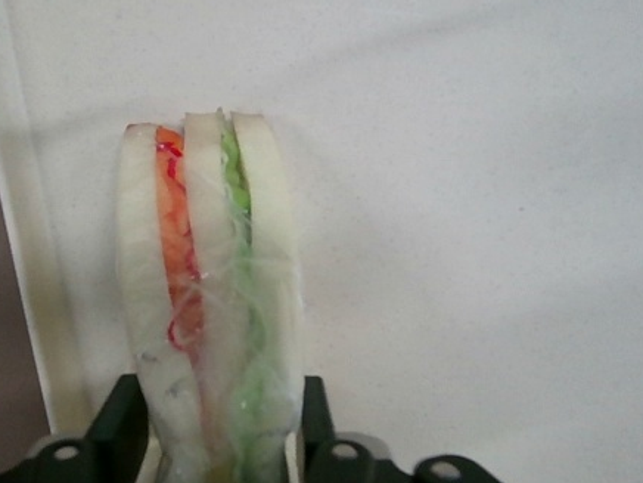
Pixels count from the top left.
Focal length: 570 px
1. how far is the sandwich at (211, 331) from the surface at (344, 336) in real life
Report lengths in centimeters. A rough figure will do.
8 cm
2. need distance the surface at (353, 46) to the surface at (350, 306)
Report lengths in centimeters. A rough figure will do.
9 cm
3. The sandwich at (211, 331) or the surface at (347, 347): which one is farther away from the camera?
The surface at (347, 347)
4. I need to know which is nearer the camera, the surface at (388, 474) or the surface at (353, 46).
The surface at (388, 474)
